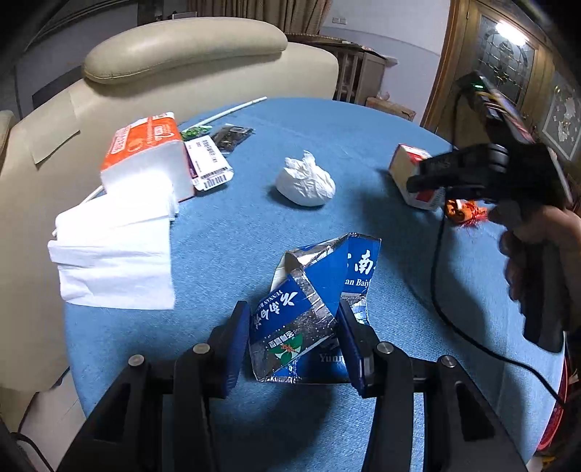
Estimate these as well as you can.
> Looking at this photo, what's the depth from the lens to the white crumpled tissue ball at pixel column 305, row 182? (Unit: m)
Estimated at 0.197 metres.
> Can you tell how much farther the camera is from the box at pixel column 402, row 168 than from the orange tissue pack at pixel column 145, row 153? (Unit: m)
0.099 metres, approximately.
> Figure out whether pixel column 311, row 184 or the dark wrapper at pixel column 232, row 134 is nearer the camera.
Pixel column 311, row 184 is the nearer one.
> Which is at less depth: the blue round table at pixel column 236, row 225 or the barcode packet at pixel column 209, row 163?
The blue round table is the nearer one.
